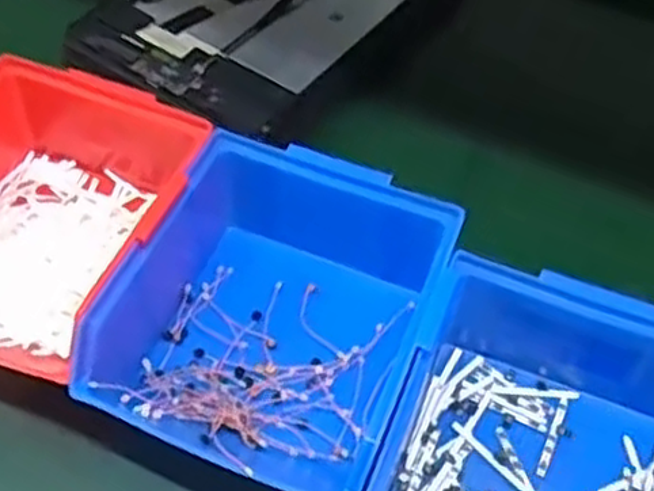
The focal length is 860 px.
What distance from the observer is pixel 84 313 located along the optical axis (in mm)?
334

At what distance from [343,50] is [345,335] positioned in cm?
19.2

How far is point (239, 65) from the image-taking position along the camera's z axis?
1.624 feet

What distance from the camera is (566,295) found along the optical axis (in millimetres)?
357

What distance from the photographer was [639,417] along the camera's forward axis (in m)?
0.388

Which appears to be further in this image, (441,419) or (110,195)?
(110,195)

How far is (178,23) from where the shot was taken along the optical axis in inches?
20.42

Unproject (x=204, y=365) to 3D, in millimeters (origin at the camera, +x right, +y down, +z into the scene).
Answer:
(-55, 54, 387)

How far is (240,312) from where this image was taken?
16.05 inches

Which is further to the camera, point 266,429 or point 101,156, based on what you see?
point 101,156

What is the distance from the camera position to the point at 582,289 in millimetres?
356

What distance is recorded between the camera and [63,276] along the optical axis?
0.393 m

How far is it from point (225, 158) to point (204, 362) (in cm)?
9.3

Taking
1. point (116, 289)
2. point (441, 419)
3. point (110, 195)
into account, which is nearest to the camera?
point (116, 289)

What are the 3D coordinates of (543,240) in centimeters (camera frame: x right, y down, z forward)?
(11.8, -0.3, 48.0)

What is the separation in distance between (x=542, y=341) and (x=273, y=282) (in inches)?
5.03

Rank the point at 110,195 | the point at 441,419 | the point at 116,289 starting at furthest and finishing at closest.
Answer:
1. the point at 110,195
2. the point at 441,419
3. the point at 116,289

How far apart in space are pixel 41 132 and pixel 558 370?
29.3 centimetres

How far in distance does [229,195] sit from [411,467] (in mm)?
149

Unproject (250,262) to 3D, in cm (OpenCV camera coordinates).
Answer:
(-3.8, 0.8, 42.6)

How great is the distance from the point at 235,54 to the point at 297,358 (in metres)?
0.201

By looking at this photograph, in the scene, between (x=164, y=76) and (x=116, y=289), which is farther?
(x=164, y=76)

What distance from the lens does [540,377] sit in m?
0.400
